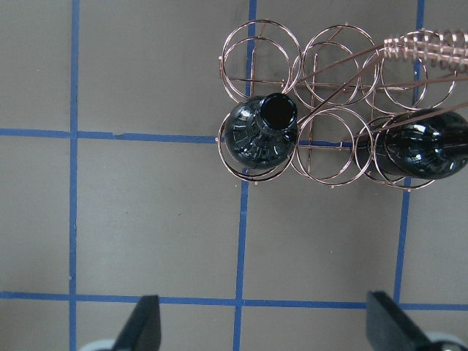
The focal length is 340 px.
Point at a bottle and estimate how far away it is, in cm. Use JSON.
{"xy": [260, 128], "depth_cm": 24.3}
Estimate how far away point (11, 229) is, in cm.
48.4
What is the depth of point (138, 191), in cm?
48.5
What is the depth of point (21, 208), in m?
0.482
